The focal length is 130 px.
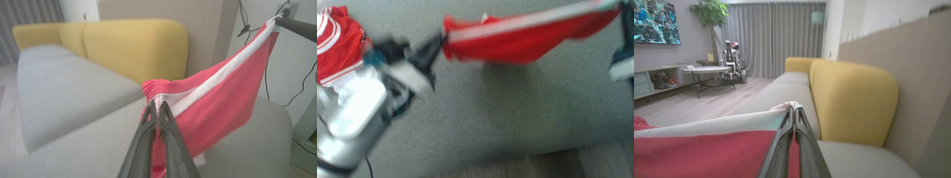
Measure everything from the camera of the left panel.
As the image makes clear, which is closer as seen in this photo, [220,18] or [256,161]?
[256,161]

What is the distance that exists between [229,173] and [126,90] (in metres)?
0.543

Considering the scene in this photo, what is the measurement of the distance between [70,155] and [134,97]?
15.80 inches

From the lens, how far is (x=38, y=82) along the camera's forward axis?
704 mm

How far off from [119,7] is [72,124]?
1.184 metres

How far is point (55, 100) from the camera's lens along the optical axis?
0.548 metres

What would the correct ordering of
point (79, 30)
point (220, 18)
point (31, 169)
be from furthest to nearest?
point (79, 30)
point (220, 18)
point (31, 169)

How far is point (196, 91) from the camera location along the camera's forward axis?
4.85 inches

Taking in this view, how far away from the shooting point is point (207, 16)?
0.696m

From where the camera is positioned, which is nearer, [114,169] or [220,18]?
[114,169]

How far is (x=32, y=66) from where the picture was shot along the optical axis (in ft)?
3.188

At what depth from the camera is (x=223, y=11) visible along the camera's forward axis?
2.155 ft

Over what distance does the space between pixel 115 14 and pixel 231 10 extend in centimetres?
109.6

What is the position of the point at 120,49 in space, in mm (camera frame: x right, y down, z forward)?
(-262, -275, 861)

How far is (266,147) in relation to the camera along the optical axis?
0.351 m

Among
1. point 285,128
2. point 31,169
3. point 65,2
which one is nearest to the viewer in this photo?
point 31,169

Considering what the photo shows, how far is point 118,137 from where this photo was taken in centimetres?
35.3

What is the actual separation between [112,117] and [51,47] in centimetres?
191.8

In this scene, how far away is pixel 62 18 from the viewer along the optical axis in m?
2.653

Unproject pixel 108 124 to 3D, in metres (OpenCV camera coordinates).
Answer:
(-0.158, 0.111, 0.399)

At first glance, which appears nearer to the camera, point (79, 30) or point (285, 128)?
point (285, 128)

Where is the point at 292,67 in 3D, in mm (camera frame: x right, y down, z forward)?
(693, -108, 635)

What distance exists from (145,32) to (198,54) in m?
0.356
